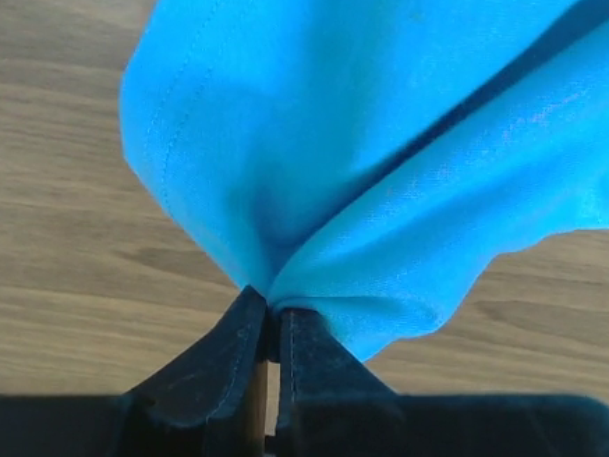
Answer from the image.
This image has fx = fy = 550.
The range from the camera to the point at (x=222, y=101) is 13cm.
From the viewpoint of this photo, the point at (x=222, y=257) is 14cm away.
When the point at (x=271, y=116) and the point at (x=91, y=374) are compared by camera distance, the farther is the point at (x=91, y=374).
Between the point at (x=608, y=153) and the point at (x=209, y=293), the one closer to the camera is the point at (x=608, y=153).
